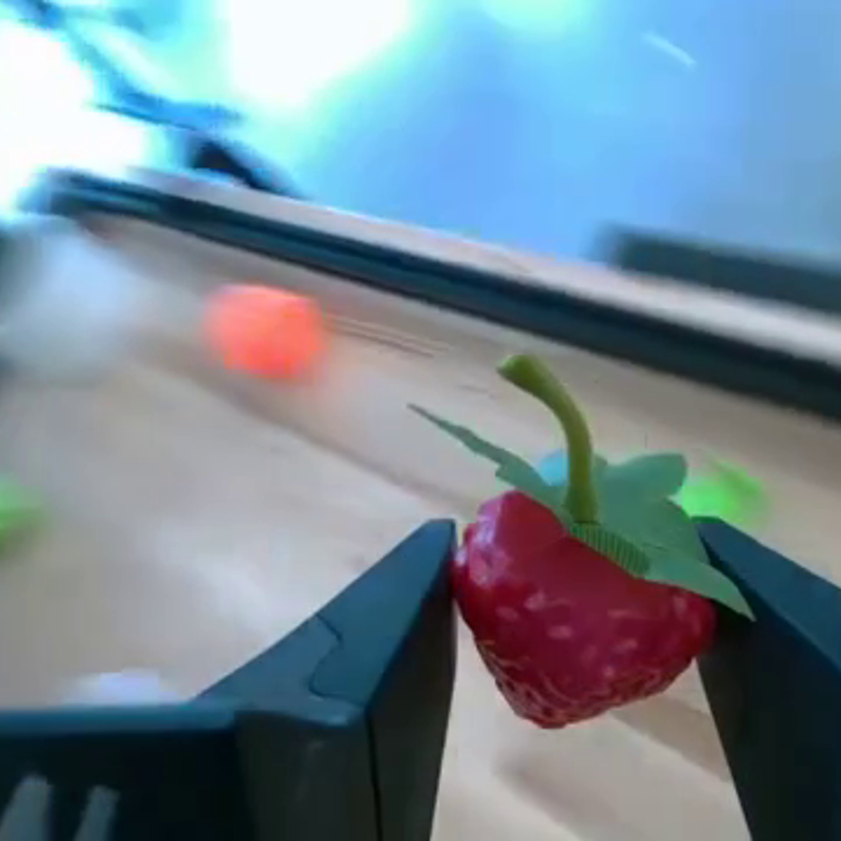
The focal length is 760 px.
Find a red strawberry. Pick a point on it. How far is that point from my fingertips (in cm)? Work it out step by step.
Where the fingertips would meet: pixel (575, 553), depth: about 10.9 cm
Red strawberry: pixel (592, 634), depth: about 8.4 cm
Ahead = object depth - fingertip depth = 8.4 - 10.9 = -2.5 cm
Right of the fingertips: about 0.0 cm
Down from the fingertips: about 0.5 cm
Distance = sqrt(ahead^2 + right^2 + down^2) = sqrt((-2.5)^2 + 0.0^2 + 0.5^2) = 2.5 cm
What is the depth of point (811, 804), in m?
0.07
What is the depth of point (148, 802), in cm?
3.6
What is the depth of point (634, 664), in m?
0.09
